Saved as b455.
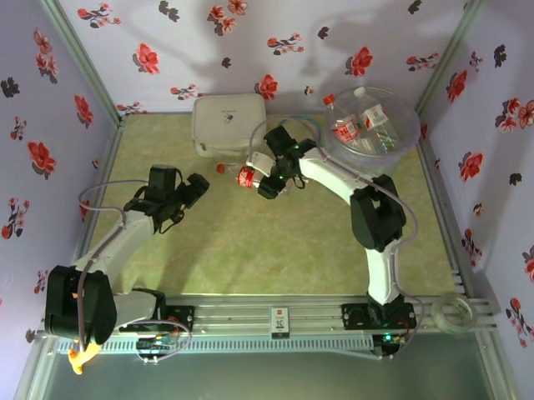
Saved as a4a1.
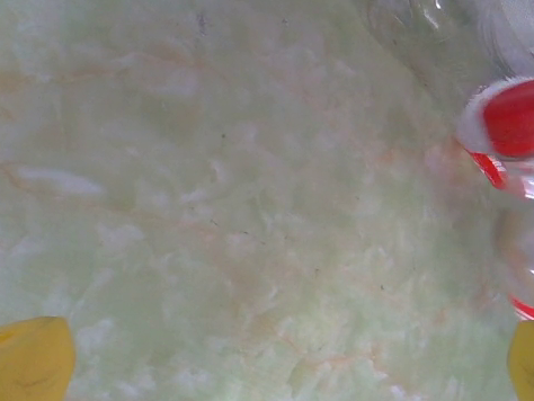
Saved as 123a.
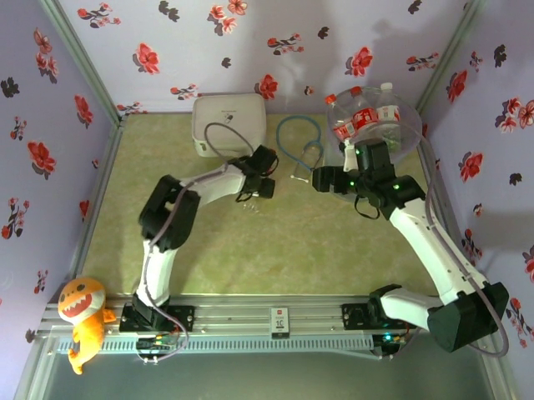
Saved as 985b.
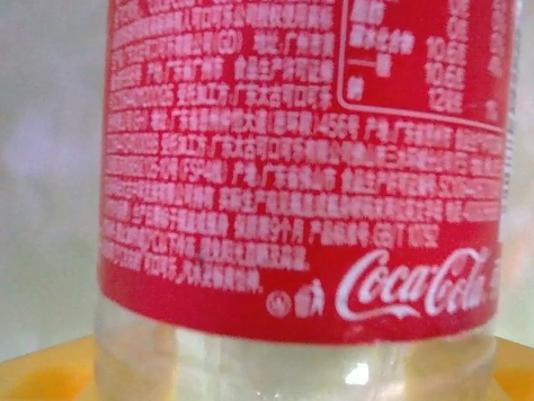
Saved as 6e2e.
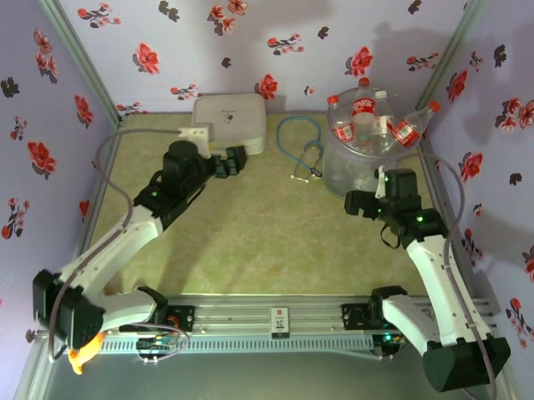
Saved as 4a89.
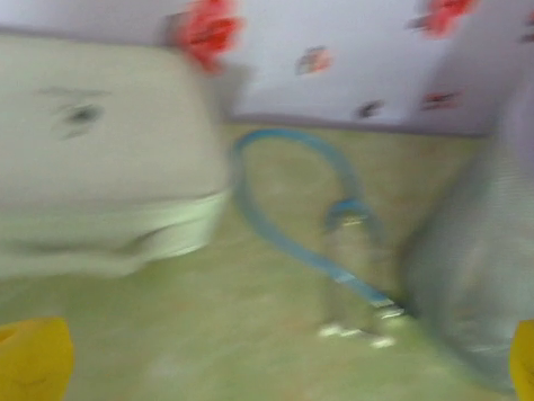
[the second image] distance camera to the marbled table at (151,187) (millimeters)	187
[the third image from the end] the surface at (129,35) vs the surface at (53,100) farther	surface at (53,100)
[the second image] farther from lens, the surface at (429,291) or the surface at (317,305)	surface at (429,291)
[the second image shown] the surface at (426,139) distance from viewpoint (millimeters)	277
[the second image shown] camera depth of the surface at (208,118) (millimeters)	198
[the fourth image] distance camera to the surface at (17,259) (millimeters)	114
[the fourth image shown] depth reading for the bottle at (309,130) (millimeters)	54
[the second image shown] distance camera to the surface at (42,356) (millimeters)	88
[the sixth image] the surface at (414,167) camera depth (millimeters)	666
